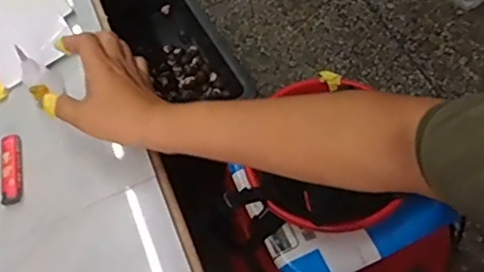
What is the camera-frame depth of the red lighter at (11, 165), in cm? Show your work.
Edges: (11, 134), (11, 205)
Real size across the view ≈ 7.4 cm
Size in the image = 205 − 134 = 71 px
Focal length ≈ 590 px
Depth = focal length × real size ÷ size in the image = 590 × 7.4 ÷ 71 = 61.5 cm
